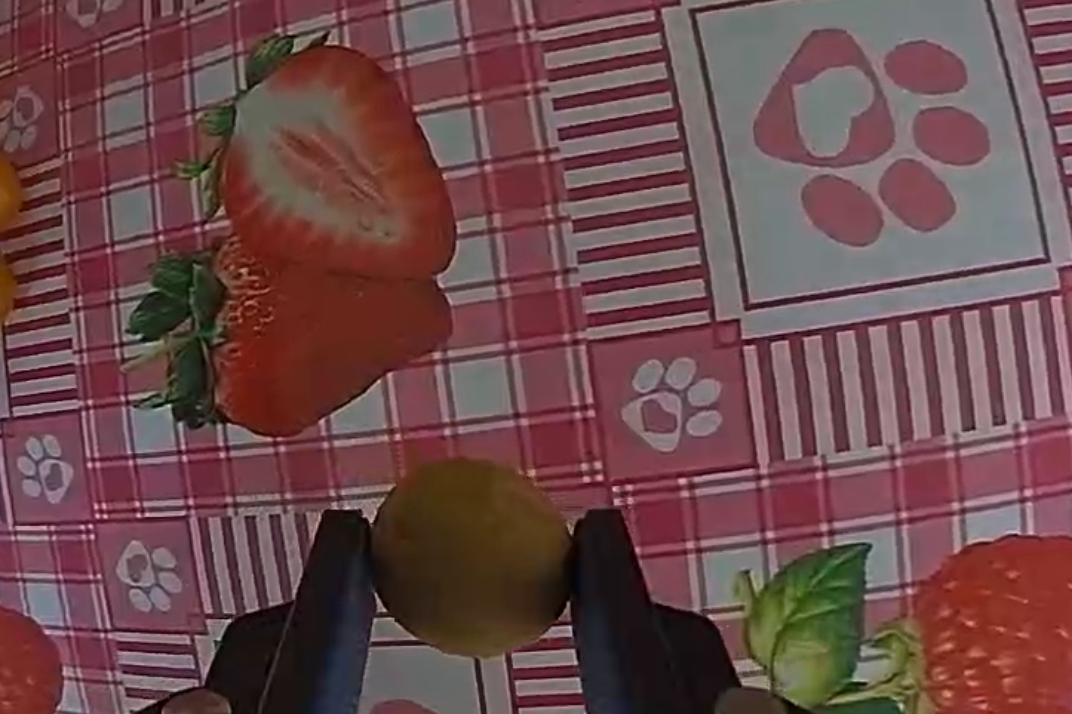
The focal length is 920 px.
How wide is the tan fruit at <469, 541> from the gripper's point of view?
~2.4 centimetres.
